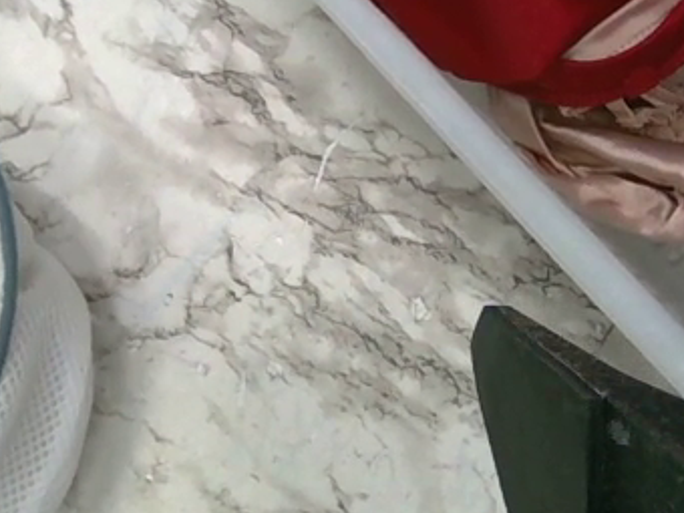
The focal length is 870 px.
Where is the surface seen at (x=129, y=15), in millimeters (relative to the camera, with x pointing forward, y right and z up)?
(436, -110, 125)

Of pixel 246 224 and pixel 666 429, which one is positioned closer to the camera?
pixel 666 429

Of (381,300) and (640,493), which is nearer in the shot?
(640,493)

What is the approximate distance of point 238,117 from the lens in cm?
41.4

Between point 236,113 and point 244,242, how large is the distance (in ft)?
0.210

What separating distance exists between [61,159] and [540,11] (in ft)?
0.830

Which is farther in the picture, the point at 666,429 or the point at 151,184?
the point at 151,184

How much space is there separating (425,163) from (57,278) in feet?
0.554

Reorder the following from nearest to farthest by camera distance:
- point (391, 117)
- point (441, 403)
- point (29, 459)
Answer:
point (29, 459), point (441, 403), point (391, 117)

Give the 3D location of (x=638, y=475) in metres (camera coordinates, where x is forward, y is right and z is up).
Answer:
(0.090, 0.029, -0.022)

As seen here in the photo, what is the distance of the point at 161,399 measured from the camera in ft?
1.294

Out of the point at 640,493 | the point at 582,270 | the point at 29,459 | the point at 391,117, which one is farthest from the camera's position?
the point at 391,117

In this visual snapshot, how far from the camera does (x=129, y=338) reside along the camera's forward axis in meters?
0.402

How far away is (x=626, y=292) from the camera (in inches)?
10.46

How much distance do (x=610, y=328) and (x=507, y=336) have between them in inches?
9.75

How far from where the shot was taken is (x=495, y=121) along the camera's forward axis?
1.099 ft

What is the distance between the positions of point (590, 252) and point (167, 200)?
215mm

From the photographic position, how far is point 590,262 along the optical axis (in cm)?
26.9

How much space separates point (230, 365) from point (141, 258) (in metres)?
0.068

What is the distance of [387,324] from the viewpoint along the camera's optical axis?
38.3cm

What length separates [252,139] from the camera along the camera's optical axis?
1.348 feet

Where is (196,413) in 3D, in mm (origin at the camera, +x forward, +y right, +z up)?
(390, -66, -70)

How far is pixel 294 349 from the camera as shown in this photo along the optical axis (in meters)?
0.388
